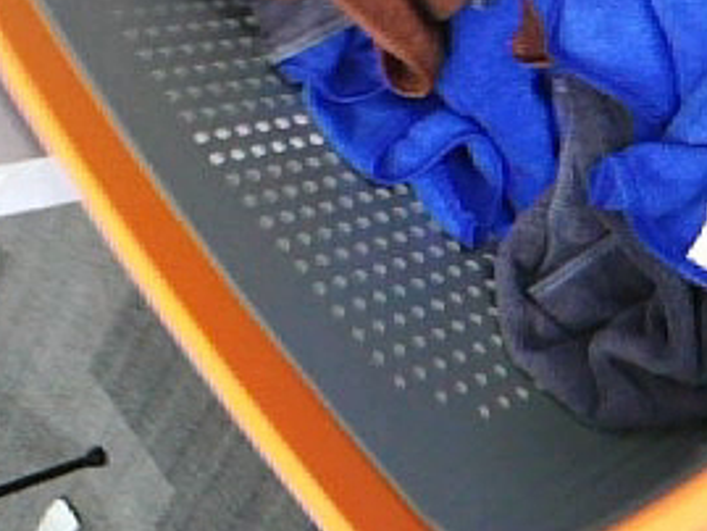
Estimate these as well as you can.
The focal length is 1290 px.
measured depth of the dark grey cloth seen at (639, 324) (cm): 42.8
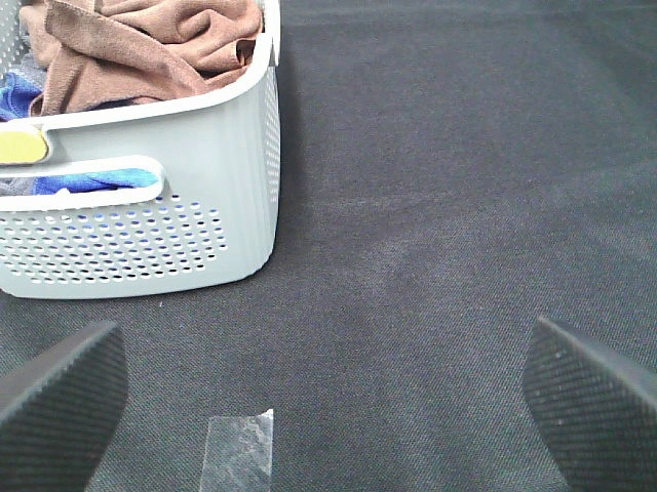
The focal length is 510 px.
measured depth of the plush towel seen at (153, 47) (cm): 44.1
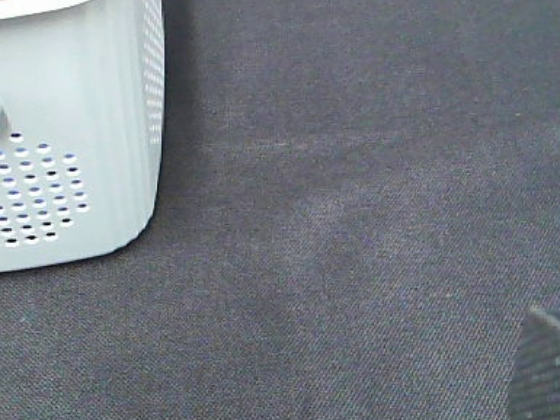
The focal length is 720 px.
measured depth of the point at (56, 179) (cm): 34.8
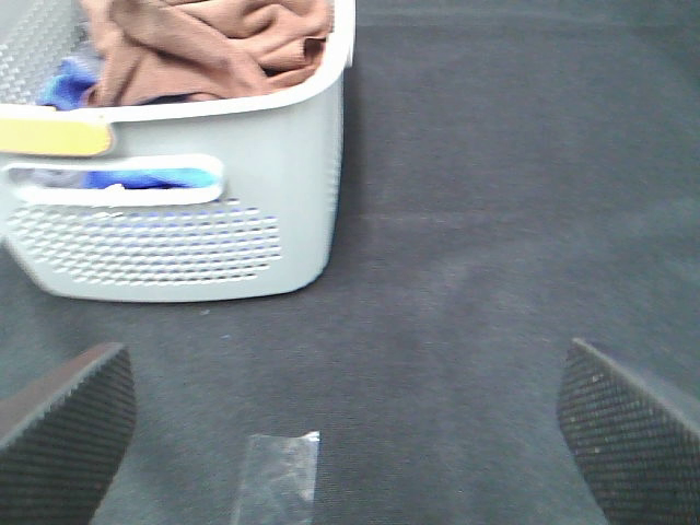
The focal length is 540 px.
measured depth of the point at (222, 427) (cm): 36.0
